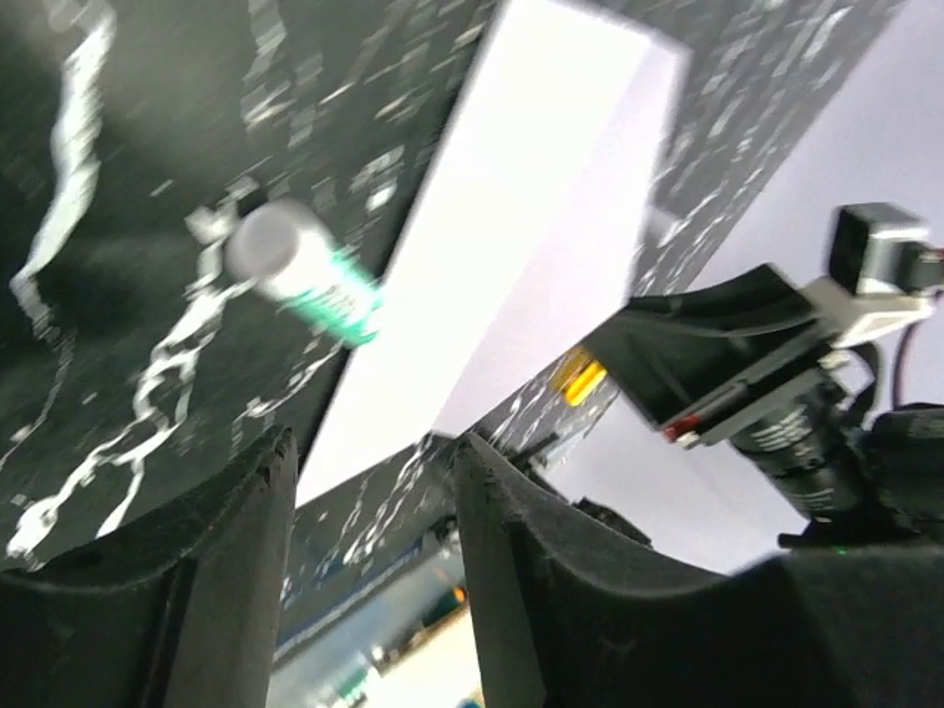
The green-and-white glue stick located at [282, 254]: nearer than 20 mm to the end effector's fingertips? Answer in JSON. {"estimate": false}
